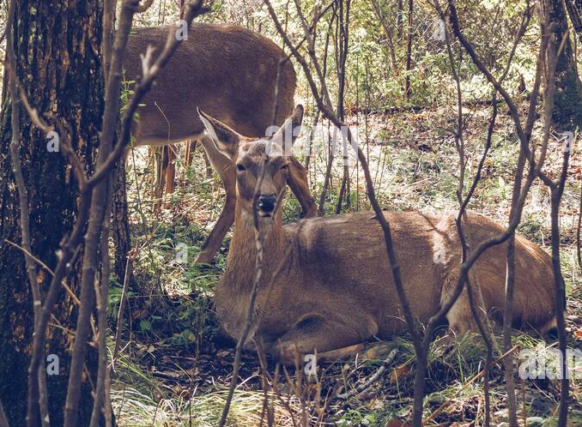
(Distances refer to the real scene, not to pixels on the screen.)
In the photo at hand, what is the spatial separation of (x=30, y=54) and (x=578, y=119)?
8814mm

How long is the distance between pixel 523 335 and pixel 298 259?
1630 mm

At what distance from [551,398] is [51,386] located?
8.70 ft

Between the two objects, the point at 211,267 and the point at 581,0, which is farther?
the point at 581,0

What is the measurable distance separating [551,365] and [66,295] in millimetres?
2870

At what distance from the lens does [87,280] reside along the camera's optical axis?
1.98m

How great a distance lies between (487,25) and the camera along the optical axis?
14114mm

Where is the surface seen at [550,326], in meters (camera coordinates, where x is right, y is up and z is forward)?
(1.71, -0.74, 5.36)

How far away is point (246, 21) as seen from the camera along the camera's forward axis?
12651 mm

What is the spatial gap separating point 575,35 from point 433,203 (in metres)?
5.28

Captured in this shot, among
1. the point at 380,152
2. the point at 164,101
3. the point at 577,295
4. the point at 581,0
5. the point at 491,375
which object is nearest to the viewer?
the point at 491,375

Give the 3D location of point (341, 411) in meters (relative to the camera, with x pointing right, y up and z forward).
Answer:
(0.28, -1.09, 4.55)

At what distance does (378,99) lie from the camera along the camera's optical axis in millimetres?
11932

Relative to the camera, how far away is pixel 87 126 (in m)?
3.28

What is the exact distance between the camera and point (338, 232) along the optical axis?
5.94m

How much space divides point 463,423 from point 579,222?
6.52 feet

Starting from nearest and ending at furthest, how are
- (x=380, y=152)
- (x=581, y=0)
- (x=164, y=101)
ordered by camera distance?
(x=164, y=101), (x=380, y=152), (x=581, y=0)

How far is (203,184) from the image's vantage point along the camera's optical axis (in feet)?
27.4

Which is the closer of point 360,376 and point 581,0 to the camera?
point 360,376

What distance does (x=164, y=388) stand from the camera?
186 inches

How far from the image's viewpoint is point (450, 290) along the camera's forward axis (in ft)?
17.7

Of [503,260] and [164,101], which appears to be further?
[164,101]

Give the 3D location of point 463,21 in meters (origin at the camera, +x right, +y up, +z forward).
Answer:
(3.06, 3.43, 14.36)
